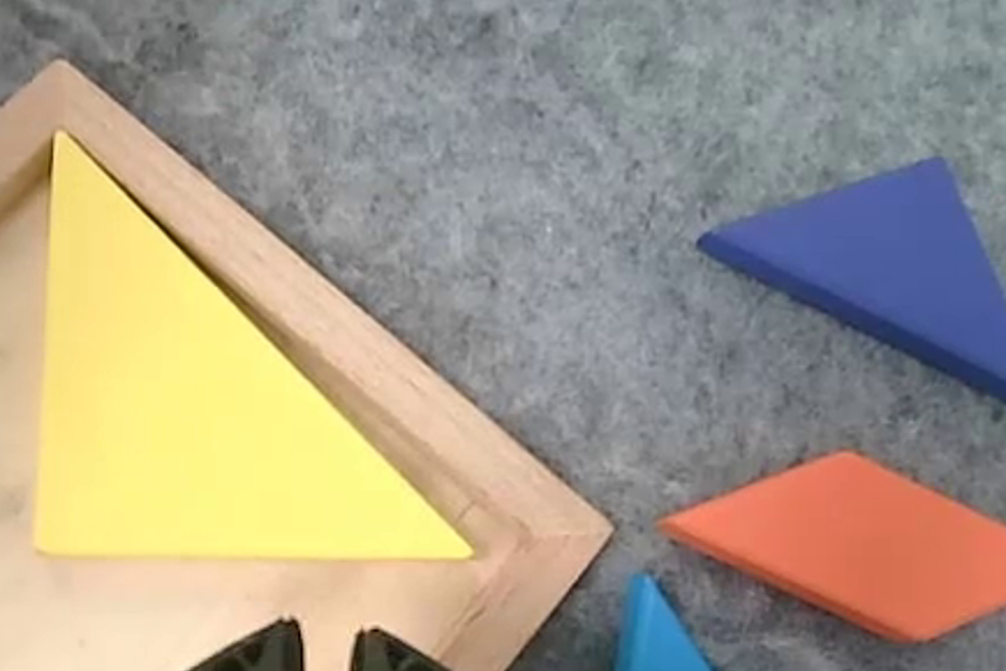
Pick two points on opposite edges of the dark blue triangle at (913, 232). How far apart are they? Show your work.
True size ≈ 3.4 cm
Endpoints: (865, 331), (946, 165)
Apparent size = √((946 - 865)² + (331 - 165)²) = 185 px
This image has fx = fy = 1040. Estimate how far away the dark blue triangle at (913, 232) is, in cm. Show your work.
Distance = focal length · true size / apparent size = 1040 · 3.4 / 185 = 19.1 cm
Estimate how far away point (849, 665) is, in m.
0.18
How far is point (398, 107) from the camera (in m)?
0.19
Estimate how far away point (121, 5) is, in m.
0.18
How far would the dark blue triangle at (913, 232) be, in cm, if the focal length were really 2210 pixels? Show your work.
Distance = focal length · true size / apparent size = 2210 · 3.4 / 185 = 40.6 cm
